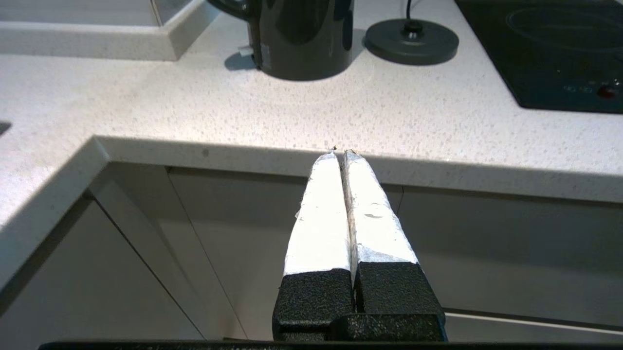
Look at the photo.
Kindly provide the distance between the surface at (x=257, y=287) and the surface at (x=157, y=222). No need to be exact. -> About 263 mm
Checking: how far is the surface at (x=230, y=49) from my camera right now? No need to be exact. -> About 492 mm
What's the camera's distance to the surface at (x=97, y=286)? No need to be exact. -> About 398 mm
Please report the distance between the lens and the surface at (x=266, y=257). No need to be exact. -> About 541 mm
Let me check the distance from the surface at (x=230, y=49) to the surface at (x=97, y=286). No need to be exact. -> About 382 mm
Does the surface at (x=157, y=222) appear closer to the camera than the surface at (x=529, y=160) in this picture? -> No
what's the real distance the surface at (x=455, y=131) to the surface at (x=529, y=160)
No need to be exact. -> About 72 mm
